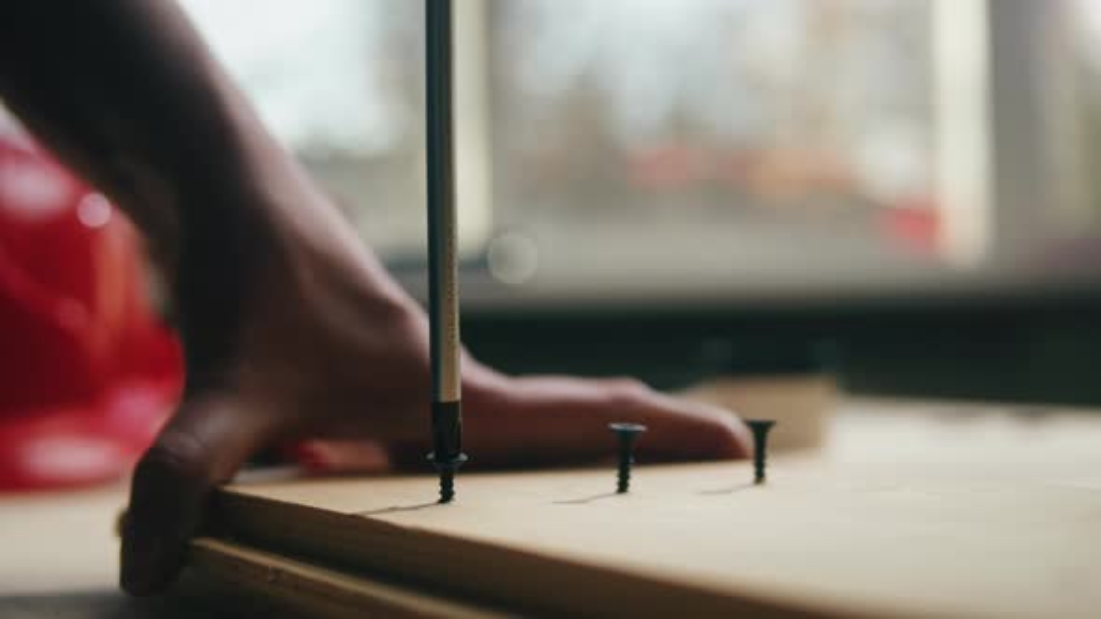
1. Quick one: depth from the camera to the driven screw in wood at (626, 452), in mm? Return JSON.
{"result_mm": 386}
